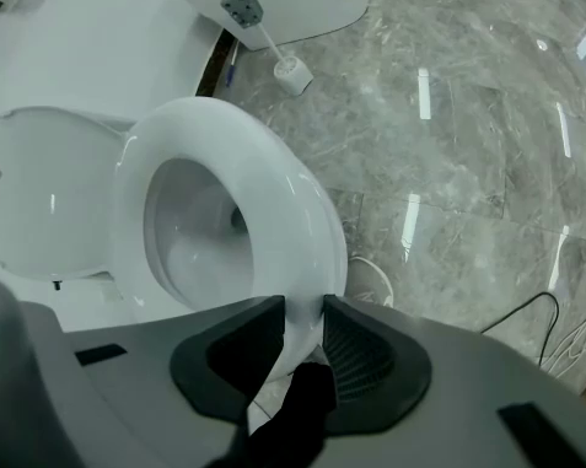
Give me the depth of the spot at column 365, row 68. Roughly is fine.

43 cm

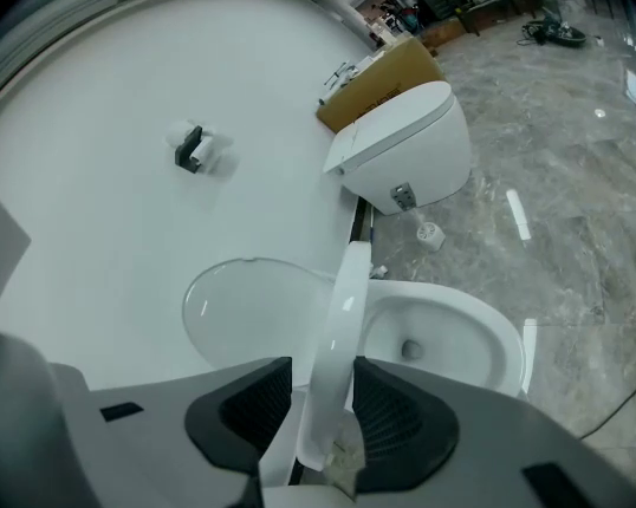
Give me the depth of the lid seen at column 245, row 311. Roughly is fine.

43 cm

